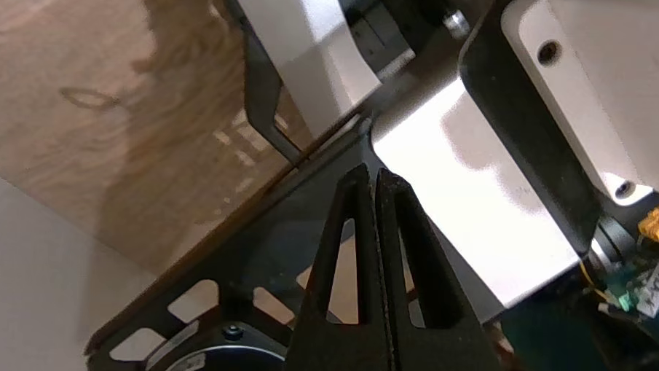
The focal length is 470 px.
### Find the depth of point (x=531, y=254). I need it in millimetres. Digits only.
272

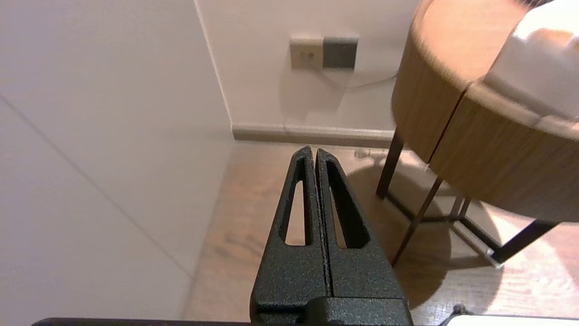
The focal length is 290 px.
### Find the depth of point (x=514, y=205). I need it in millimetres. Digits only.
377

